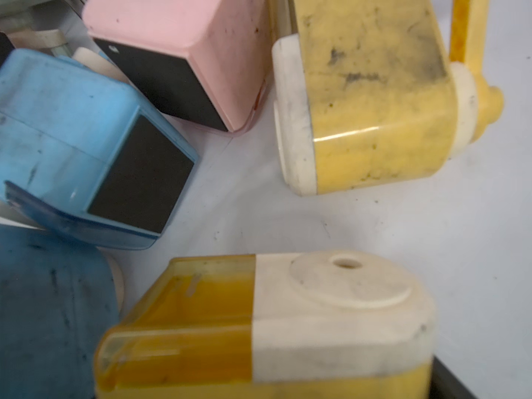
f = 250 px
Q1. Sighting down the gripper, is the crank-handled yellow sharpener at pixel x=372, y=108 within 2 inches of that line? (Y/N)
A1. N

Q2. Would the gripper still be short of the crank-handled yellow sharpener at pixel x=372, y=108 after advancing 2.1 inches in the direction it points? (Y/N)
A2. N

Q3. Ignoring left-right and up-down, how far ahead of the fingers along the gripper's pointing direction is the blue sharpener at pixel x=74, y=147?
A3. 0.8 inches ahead.

Q4. Sideways and up-down adjustment to point the claw at the blue sharpener at pixel x=74, y=147?
A4. 2.7 inches left and 2.7 inches up to line up with the blue sharpener at pixel x=74, y=147.

